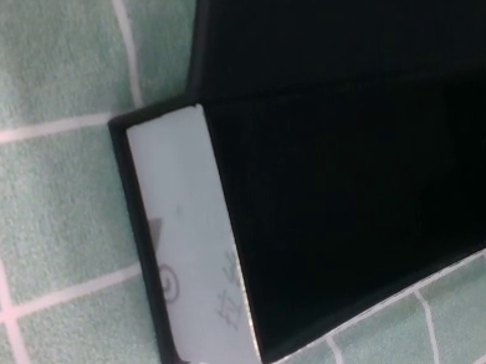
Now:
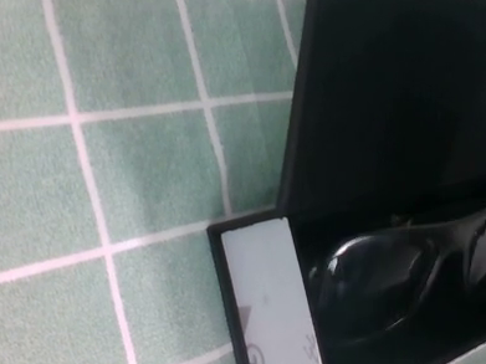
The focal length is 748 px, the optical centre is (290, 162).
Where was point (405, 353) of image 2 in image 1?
[354, 275]
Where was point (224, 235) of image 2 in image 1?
[129, 131]
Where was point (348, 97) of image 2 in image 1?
out of view
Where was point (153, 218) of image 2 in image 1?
[33, 105]
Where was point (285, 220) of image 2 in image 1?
[199, 110]
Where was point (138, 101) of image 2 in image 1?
out of view
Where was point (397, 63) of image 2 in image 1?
out of view
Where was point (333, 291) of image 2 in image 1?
[262, 198]
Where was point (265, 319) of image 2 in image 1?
[178, 234]
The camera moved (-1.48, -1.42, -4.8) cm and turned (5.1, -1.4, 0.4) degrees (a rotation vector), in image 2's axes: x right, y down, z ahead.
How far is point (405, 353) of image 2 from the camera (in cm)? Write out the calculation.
Same point in image 1: (354, 275)
Lens distortion: small
Corrected for the turn = (354, 275) rotated by (-5.1, 1.4, -0.4) degrees = (375, 344)
Disparity in x = 375 - 405 = -30 px
Pixels from centre = 375 - 290 = 85 px
Depth = (focal length * move right - pixels from centre * move ahead) / disparity = (748 * (-1.48) - 85 * (-4.8)) / (-30) = (-1107.04 - (-408)) / (-30) = -699.04 / (-30) = 23.3 cm
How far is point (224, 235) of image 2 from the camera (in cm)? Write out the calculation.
Same point in image 1: (129, 131)
Lens distortion: small
Corrected for the turn = (129, 131) rotated by (-5.1, 1.4, -0.4) degrees = (148, 199)
Disparity in x = 148 - 224 = -76 px
Pixels from centre = 148 - 290 = -142 px
Depth = (focal length * move right - pixels from centre * move ahead) / disparity = (748 * (-1.48) - (-142) * (-4.8)) / (-76) = (-1107.04 - 681.6) / (-76) = -1788.64 / (-76) = 23.5 cm
